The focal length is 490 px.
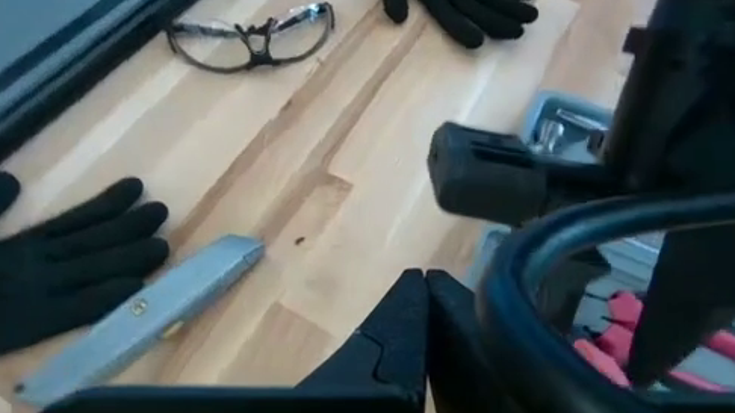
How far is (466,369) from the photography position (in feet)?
0.24

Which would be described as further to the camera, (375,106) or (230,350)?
(375,106)

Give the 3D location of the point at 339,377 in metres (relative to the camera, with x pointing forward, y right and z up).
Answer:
(0.061, -0.004, -0.022)

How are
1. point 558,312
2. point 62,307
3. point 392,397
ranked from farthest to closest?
point 62,307
point 558,312
point 392,397

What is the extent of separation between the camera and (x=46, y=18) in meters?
1.91

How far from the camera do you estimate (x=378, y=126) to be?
1.279 ft

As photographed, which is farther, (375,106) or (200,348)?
(375,106)

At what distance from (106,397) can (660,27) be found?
0.20 meters

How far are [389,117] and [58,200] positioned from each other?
25.1 centimetres

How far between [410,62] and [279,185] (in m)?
0.16

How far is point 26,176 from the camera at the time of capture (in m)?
0.36

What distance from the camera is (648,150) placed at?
18.0 cm

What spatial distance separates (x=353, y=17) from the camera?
45.5 centimetres

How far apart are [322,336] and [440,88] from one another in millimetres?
229

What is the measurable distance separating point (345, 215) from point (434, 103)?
12.8 cm

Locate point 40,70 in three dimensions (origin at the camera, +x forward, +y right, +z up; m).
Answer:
(0.387, -0.258, 0.107)

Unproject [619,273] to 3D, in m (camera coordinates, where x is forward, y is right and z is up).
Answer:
(0.312, 0.163, -0.043)

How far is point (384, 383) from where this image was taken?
6.0cm

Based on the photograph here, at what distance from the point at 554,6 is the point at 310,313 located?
14.82 inches

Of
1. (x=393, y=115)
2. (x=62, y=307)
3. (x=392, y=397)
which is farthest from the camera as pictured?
(x=393, y=115)

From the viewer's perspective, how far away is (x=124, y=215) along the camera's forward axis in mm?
326

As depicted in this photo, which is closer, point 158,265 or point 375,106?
point 158,265

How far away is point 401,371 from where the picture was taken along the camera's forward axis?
0.06m
